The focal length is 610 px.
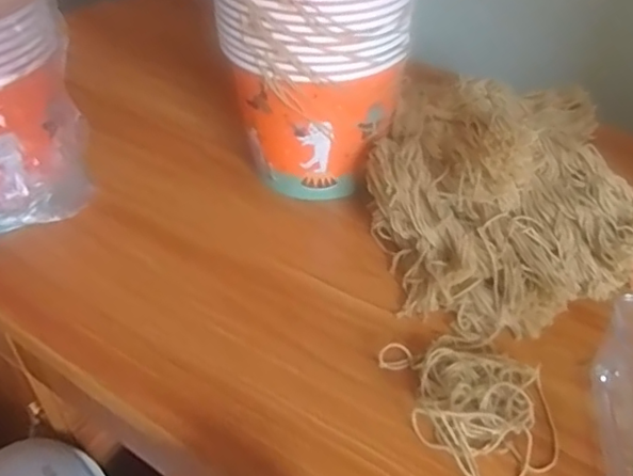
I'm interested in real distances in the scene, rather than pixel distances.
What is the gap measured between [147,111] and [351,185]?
0.905ft

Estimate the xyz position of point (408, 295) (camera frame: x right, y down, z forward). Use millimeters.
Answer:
(74, 44, 477)

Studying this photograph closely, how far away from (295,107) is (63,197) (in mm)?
223

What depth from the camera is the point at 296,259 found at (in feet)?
1.737

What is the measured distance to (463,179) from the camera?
1.586 ft

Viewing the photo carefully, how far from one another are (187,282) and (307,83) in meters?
0.184

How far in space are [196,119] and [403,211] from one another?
0.334 m

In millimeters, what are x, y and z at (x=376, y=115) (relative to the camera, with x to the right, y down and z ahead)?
(55, -109, 535)

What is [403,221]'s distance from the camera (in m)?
0.495

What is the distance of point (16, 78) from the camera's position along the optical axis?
1.583 ft

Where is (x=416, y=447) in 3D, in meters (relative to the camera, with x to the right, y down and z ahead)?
(0.065, 0.132, 0.389)

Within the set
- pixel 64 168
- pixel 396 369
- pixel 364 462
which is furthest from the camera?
pixel 64 168

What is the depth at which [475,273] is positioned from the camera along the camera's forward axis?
46.3 cm

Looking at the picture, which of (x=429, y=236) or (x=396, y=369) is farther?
(x=429, y=236)

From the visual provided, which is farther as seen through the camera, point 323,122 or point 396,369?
point 323,122

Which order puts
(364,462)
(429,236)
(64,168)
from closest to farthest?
(364,462), (429,236), (64,168)

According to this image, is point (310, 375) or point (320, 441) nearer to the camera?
point (320, 441)

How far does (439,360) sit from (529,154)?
0.595ft

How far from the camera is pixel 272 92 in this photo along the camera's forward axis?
0.498m

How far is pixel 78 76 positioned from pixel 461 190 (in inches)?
18.66

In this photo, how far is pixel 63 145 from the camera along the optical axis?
0.558m

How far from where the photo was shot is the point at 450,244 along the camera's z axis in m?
0.463

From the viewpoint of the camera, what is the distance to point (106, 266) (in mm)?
518
